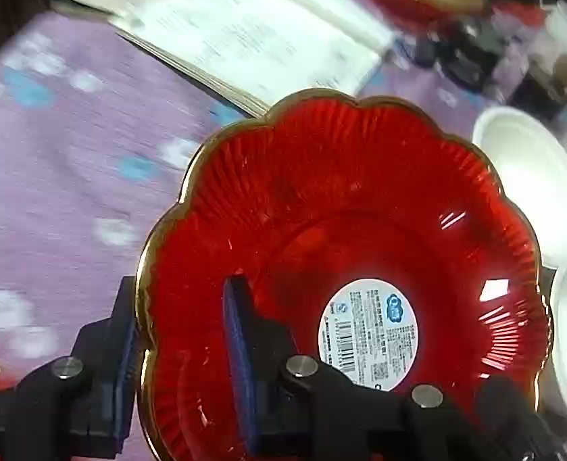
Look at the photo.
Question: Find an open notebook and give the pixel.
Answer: (257, 26)

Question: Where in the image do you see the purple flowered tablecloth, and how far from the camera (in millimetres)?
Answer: (27, 195), 206mm

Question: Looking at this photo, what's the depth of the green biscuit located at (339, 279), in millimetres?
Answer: Green biscuit not visible

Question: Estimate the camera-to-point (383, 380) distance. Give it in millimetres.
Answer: 145mm

